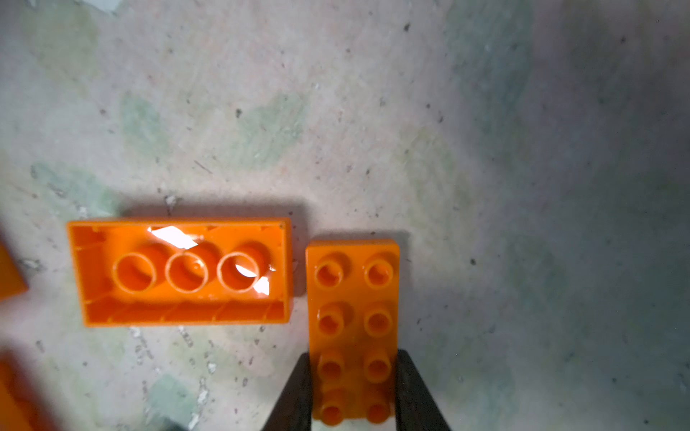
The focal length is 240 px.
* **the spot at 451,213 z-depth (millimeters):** 91
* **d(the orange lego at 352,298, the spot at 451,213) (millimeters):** 47
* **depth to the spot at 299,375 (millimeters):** 79
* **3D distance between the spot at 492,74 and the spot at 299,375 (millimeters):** 115
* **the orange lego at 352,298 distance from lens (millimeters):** 81
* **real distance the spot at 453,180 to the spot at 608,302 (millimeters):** 83
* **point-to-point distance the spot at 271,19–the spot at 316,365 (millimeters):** 108
